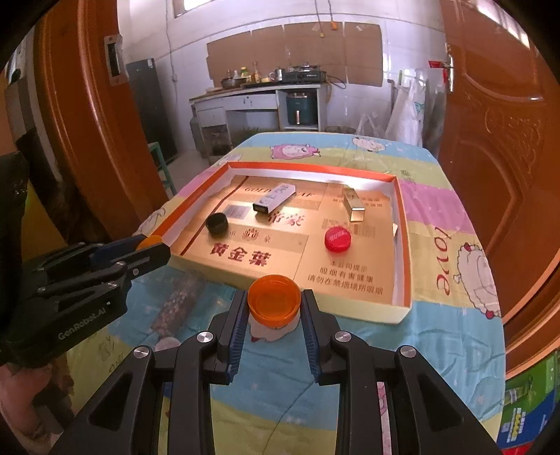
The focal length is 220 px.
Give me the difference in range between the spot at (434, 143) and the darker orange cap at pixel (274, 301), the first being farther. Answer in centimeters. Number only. 97.8
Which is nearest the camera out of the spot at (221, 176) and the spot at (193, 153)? spot at (221, 176)
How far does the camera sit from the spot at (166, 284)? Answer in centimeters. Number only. 22.9
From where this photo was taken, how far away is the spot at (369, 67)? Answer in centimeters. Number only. 132.6
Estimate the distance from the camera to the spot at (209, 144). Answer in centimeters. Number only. 198.5
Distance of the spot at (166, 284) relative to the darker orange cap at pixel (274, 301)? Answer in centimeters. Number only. 17.1
